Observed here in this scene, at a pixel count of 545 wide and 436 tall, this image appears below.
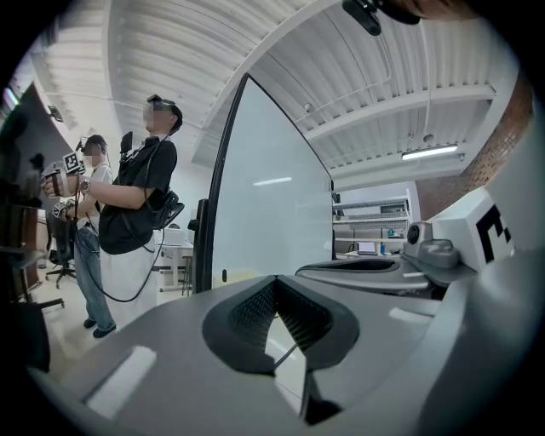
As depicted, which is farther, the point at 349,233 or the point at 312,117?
the point at 349,233

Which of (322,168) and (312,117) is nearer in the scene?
(322,168)

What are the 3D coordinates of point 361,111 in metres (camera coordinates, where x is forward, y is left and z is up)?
(1.317, -1.280, 1.489)

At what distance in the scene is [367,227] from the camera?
11.491 ft

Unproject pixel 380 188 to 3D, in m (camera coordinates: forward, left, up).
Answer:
(3.290, -3.386, 0.846)

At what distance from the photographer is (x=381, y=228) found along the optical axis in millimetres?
3203

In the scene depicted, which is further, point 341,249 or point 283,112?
point 341,249

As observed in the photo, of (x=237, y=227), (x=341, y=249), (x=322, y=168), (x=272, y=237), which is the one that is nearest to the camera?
(x=237, y=227)

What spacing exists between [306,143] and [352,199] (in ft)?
13.193

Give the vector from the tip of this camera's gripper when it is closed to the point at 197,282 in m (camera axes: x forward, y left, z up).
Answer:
(0.127, 0.168, -0.091)

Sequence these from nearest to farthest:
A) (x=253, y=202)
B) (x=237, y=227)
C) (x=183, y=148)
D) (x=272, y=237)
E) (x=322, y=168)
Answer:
(x=237, y=227), (x=253, y=202), (x=272, y=237), (x=322, y=168), (x=183, y=148)

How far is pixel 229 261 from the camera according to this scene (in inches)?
12.01

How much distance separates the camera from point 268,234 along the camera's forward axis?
43.5cm

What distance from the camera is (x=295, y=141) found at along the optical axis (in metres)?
0.644

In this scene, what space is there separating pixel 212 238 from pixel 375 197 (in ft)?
15.264

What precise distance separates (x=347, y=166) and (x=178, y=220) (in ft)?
14.026

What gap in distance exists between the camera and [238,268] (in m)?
0.324

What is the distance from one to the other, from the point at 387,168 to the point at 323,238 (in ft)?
10.156

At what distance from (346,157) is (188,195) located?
149.33 inches

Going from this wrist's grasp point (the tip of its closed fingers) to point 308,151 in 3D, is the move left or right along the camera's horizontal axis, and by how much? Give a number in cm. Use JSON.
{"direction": "right", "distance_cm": 23.5}

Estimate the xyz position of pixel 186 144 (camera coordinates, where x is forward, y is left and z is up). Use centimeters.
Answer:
(231.0, 190.0, 157.5)

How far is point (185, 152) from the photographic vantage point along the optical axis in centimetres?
258.9

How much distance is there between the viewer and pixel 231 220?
318 mm

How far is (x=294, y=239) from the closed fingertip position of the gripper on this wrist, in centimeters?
47.9

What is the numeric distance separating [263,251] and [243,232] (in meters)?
0.107

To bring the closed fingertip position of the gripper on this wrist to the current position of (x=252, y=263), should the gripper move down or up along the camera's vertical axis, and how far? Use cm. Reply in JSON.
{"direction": "down", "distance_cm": 9.1}

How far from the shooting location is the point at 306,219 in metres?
0.700
